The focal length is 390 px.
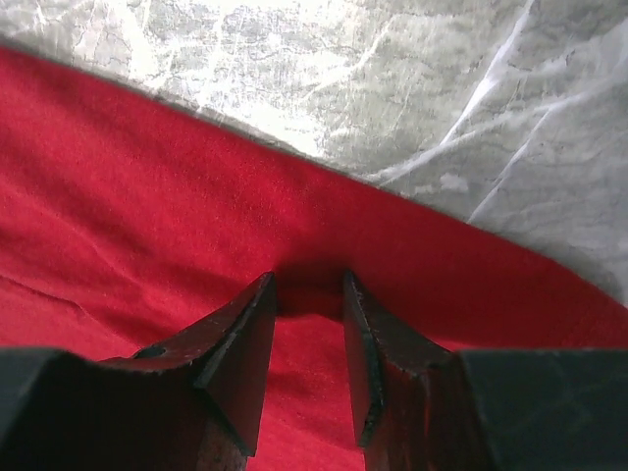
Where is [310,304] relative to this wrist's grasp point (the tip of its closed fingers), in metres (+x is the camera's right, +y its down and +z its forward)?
(0.001, 0.010, 0.006)

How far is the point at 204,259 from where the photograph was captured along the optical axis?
0.157m

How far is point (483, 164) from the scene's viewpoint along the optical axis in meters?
0.118

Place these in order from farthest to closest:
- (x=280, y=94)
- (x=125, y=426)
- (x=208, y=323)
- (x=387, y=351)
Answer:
1. (x=280, y=94)
2. (x=208, y=323)
3. (x=387, y=351)
4. (x=125, y=426)

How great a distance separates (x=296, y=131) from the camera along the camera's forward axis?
12.7 centimetres

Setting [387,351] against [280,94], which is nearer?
[387,351]

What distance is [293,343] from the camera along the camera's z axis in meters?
0.166

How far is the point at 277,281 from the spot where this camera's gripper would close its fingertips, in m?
0.014

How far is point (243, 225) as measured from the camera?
5.69 inches

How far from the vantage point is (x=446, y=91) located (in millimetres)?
110

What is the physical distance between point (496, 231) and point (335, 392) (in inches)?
4.01

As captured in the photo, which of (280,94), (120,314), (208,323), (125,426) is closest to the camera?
(125,426)

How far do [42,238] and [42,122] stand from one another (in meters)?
0.060

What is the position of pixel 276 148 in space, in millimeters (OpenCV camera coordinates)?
(-16, -29, 131)

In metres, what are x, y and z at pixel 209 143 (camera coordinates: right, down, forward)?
(-0.039, -0.031, 0.134)

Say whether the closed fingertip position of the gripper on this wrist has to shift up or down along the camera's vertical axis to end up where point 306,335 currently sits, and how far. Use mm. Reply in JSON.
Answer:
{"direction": "down", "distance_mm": 24}

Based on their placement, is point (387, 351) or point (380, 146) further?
point (380, 146)

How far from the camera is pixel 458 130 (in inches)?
4.51

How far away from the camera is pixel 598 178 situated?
0.112 m

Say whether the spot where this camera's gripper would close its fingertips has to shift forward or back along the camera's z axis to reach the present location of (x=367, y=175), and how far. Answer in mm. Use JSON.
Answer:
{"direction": "back", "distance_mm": 21}

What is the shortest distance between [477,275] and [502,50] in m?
0.071

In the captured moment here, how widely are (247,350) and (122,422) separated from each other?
0.055 m

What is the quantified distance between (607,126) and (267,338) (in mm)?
119

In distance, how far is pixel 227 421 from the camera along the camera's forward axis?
0.262ft

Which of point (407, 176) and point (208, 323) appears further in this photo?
point (407, 176)

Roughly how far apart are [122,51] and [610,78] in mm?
146

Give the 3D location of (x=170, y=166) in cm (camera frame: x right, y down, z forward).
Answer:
(-5.5, -2.4, 13.9)
